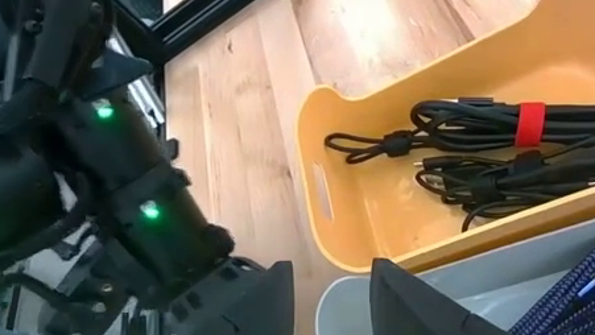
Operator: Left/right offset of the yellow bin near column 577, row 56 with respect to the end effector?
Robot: 17.4 centimeters to the right
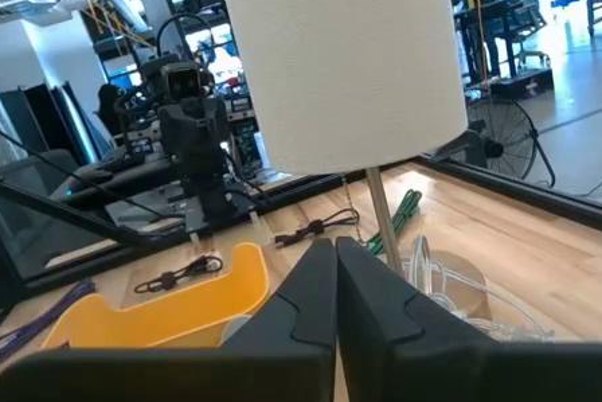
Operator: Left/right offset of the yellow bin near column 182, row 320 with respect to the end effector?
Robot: 13.0 centimeters to the left
